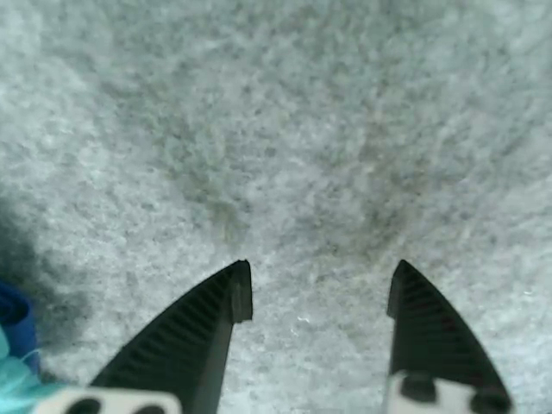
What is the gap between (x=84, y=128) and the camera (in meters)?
0.098

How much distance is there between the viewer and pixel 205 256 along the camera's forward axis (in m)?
0.129

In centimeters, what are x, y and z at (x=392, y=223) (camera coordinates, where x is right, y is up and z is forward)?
(3.8, -0.5, 12.6)

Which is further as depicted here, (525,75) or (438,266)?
(438,266)

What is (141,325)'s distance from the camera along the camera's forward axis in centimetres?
14.9

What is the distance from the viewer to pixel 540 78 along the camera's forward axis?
0.099m

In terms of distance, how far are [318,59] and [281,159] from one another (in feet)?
0.093

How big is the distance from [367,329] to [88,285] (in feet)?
0.357

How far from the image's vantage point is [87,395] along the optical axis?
0.239ft

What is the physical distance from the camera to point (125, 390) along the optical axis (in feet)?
0.257

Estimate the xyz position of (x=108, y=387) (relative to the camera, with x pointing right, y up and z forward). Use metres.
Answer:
(-0.033, -0.036, 0.078)

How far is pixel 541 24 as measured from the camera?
9.1cm

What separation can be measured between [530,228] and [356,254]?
0.060m

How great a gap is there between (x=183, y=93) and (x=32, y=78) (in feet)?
0.112

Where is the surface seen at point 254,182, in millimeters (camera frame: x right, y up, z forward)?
(-6, 7, 112)

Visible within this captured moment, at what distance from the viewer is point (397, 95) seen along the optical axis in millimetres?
99

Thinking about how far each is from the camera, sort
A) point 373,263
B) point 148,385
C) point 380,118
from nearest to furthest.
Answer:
point 148,385 → point 380,118 → point 373,263

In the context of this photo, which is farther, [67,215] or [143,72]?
[67,215]

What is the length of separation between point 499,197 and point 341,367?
0.103 metres

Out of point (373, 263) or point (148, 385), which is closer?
point (148, 385)

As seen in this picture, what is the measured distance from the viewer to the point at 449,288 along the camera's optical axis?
15.0 centimetres

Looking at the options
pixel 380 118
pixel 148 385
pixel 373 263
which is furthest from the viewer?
pixel 373 263

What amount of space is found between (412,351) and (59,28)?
0.104 metres
